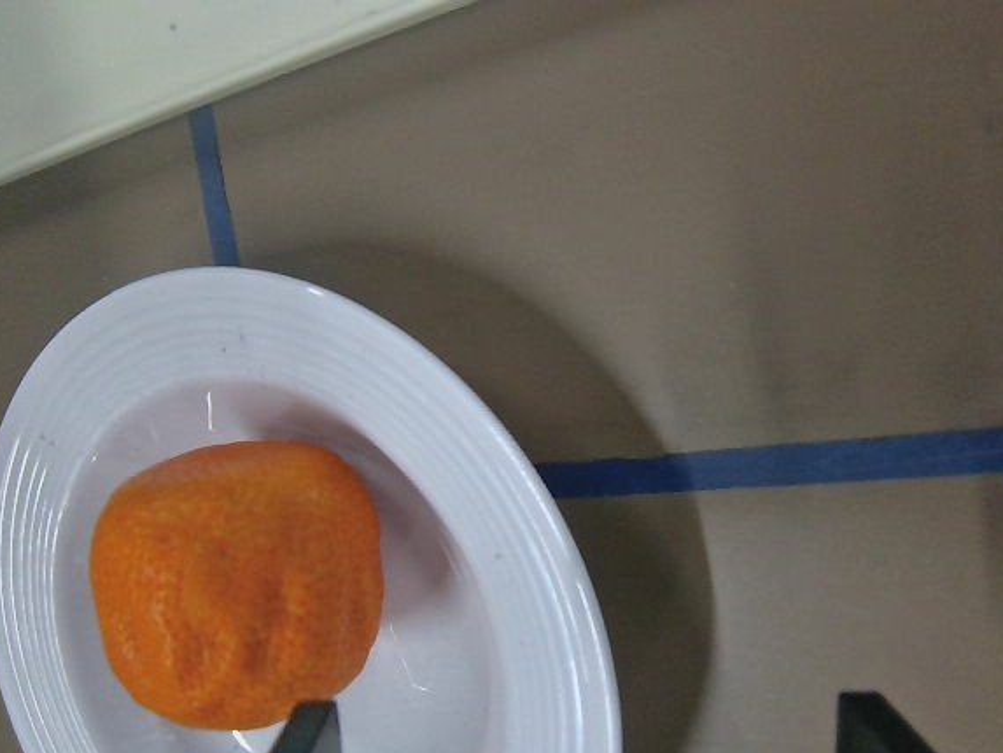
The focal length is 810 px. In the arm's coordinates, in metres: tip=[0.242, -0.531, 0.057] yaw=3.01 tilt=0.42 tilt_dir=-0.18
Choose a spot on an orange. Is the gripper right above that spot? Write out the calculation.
Orange: pixel (237, 578)
Where the gripper would land: (659, 621)
Offset right in the image: about -0.081 m
Offset up in the image: about 0.020 m
Image right, in the arm's axes = (cos(yaw), sin(yaw)) = (cos(3.01), sin(3.01)) = (-0.991, 0.131)
Image up, in the arm's axes = (-sin(yaw), cos(yaw)) = (-0.131, -0.991)
Move = offset right * image right + offset up * image up = -0.081 * (-0.991, 0.131) + 0.020 * (-0.131, -0.991) = (0.078, -0.030) m
Goal = tip + move = (0.242, -0.531) + (0.078, -0.030) = (0.320, -0.561) m
Distance to move = sqrt(0.078^2 + (-0.030)^2) = 0.084 m
Lined up (within 0.02 m)? 0.084 >= 0.02, so no
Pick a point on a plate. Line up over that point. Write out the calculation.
Plate: pixel (482, 727)
Where the gripper would land: (659, 621)
Offset right in the image: about -0.047 m
Offset up in the image: about -0.032 m
Image right, in the arm's axes = (cos(yaw), sin(yaw)) = (cos(3.01), sin(3.01)) = (-0.991, 0.131)
Image up, in the arm's axes = (-sin(yaw), cos(yaw)) = (-0.131, -0.991)
Move = offset right * image right + offset up * image up = -0.047 * (-0.991, 0.131) + (-0.032) * (-0.131, -0.991) = (0.051, 0.026) m
Goal = tip + move = (0.242, -0.531) + (0.051, 0.026) = (0.293, -0.505) m
Distance to move = sqrt(0.051^2 + 0.026^2) = 0.057 m
Already lined up (within 0.02 m)? 0.057 >= 0.02, so no
